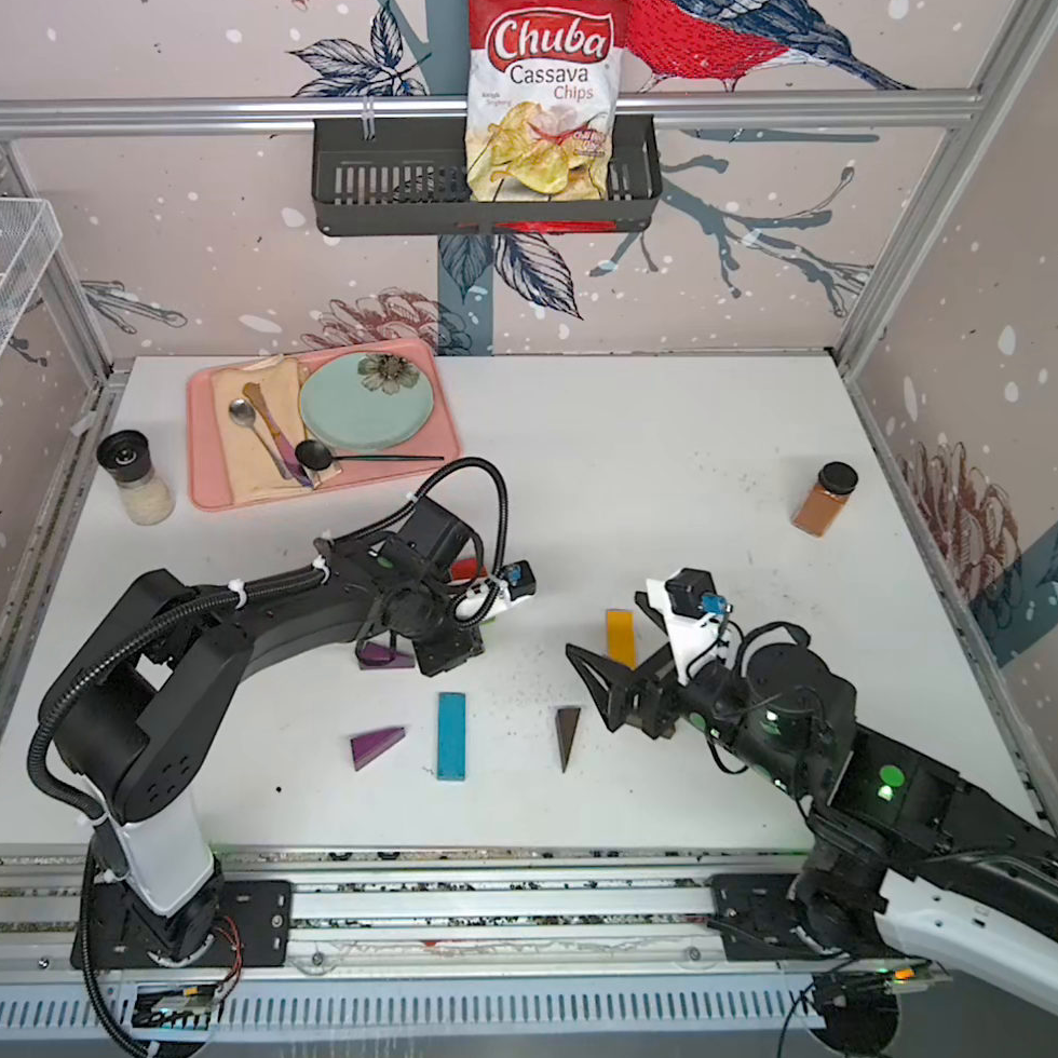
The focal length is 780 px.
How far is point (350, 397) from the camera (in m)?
1.169
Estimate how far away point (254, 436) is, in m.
1.130
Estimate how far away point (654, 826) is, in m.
0.822
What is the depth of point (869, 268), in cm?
114.7
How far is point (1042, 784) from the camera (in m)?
0.874
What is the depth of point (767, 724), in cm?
56.3
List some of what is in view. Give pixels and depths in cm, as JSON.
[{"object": "brown spice jar black lid", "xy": [815, 514], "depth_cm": 99.1}, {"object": "silver spoon", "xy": [243, 409], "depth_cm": 114.5}, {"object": "teal long block", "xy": [450, 706], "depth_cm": 87.7}, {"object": "beige napkin on tray", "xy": [254, 478], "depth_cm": 107.8}, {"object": "black ladle spoon", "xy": [311, 456], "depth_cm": 108.8}, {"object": "pink tray", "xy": [290, 419], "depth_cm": 113.8}]
